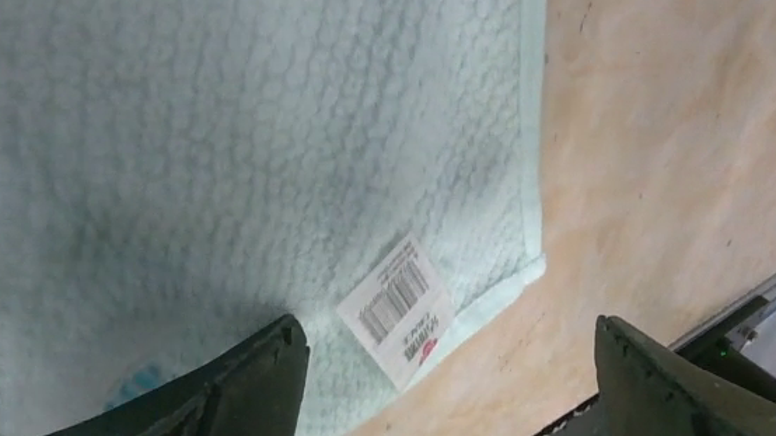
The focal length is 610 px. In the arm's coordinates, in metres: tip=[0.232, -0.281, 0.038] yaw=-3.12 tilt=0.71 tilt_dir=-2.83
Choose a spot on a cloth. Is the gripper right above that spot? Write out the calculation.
Cloth: at (172, 105)
Going straight down, the gripper lands at: (374, 265)
Offset right in the image ≈ -0.040 m
Offset up in the image ≈ 0.061 m
Image right, in the arm's axes = (cos(yaw), sin(yaw)) = (cos(-3.12), sin(-3.12)) = (-1.000, -0.022)
Image up, in the arm's axes = (-sin(yaw), cos(yaw)) = (0.022, -1.000)
Move = offset right × image right + offset up × image up = -0.040 × (-1.000, -0.022) + 0.061 × (0.022, -1.000) = (0.041, -0.060) m
Target = tip + move = (0.232, -0.281) + (0.041, -0.060) = (0.273, -0.341) m
Length of the move = √(0.041² + (-0.060)²) = 0.073 m
Lined up (within 0.02 m)? 0.073 ≥ 0.02, so no
